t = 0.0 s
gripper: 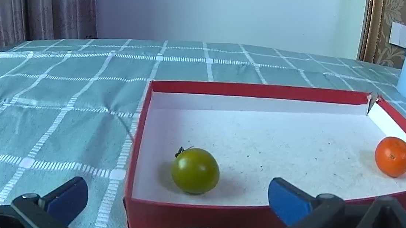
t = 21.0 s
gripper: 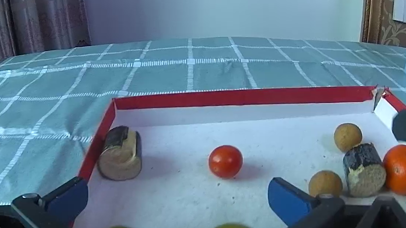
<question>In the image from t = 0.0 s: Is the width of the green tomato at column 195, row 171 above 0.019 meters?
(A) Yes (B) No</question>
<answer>(A) Yes</answer>
